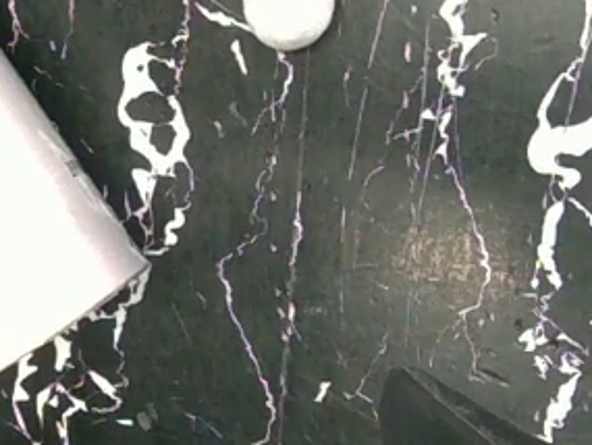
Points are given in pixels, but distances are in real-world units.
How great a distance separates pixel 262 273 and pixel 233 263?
11mm

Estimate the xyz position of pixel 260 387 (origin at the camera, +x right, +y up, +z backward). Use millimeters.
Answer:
(-13, -58, -313)

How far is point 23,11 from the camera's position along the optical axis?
0.303 metres

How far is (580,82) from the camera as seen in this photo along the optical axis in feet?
0.879

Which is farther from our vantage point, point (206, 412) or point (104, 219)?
point (206, 412)

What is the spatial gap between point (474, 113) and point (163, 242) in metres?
0.110

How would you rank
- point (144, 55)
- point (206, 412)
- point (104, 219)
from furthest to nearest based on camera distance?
1. point (206, 412)
2. point (144, 55)
3. point (104, 219)

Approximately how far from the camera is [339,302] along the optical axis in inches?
11.79

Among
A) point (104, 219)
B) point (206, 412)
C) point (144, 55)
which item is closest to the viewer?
point (104, 219)

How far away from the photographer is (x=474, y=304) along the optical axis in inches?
11.37

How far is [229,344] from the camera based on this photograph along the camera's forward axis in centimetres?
31.2

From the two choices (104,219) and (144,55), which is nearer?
(104,219)

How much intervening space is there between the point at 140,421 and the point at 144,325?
3.8cm

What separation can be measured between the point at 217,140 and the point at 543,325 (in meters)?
0.116

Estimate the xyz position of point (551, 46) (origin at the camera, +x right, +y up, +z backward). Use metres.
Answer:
(0.069, 0.049, -0.268)

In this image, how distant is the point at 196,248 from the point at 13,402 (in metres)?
0.104

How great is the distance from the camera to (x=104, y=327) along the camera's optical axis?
32.3cm

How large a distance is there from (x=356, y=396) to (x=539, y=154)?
0.097 m

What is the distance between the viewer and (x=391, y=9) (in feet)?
0.903

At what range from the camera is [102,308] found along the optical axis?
0.322 m

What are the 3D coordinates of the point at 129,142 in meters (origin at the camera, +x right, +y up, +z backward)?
(-0.058, 0.027, -0.304)

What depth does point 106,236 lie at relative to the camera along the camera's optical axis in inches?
10.71
